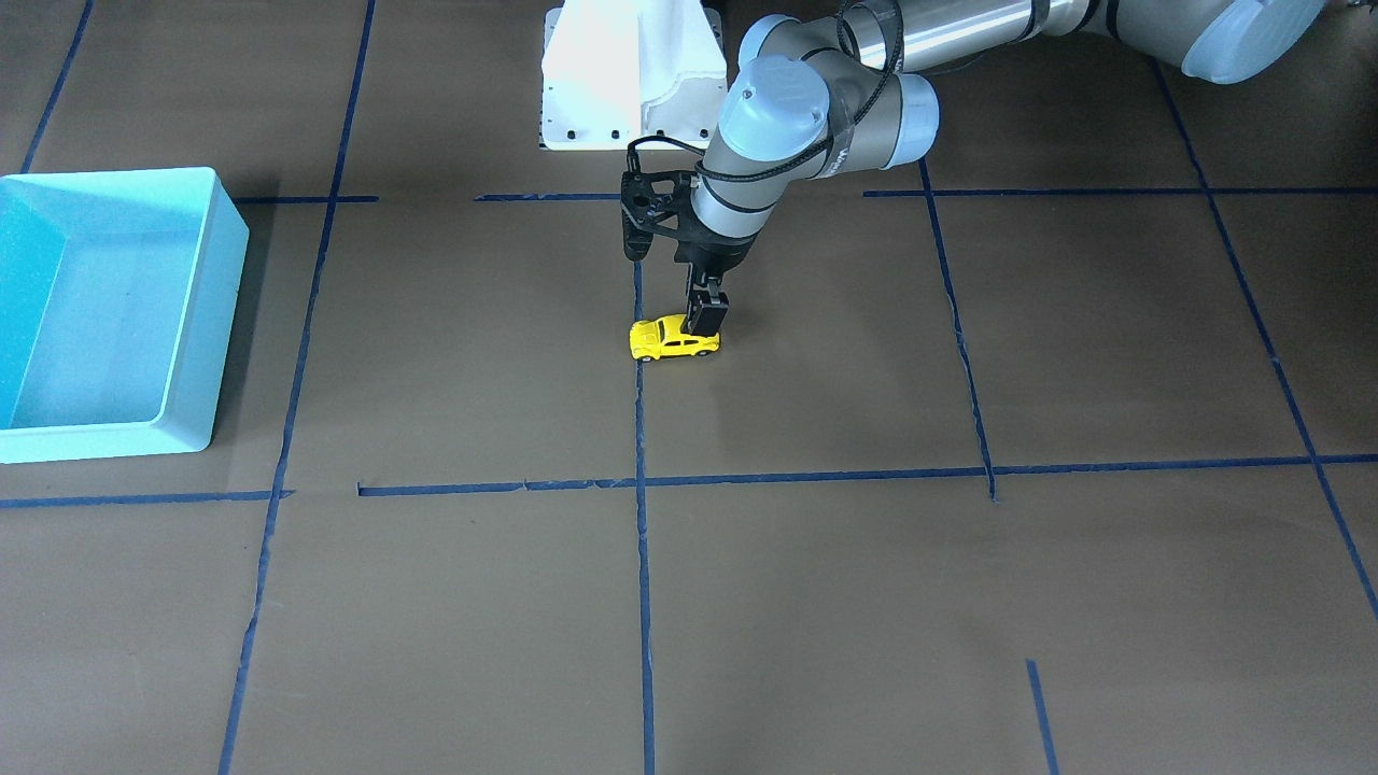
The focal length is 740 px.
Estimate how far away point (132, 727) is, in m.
0.716
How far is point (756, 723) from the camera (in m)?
0.735
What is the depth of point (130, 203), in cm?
90.4
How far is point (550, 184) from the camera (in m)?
1.004
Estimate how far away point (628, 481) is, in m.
0.834
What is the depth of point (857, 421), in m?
0.877
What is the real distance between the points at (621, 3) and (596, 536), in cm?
63.5
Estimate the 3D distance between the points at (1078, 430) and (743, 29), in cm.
74.9
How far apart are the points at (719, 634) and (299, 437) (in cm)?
51.7
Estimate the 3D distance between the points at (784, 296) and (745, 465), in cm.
23.3
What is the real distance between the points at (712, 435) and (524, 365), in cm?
23.9
